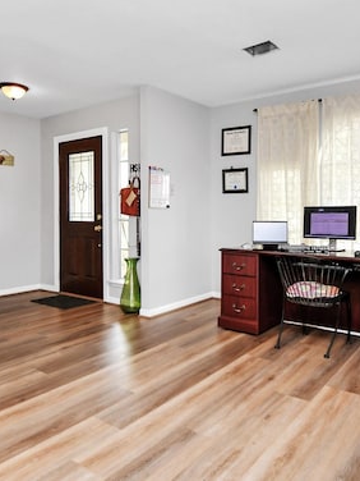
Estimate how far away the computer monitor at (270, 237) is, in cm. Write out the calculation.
Edges: (251, 235), (288, 235)
Physical span ≈ 36.2 cm
Span in pixels = 288 - 251 = 37 px
Focal length ≈ 400 px
Depth = focal length × physical span / span in pixels = 400 × 36.2 / 37 = 391.4 cm
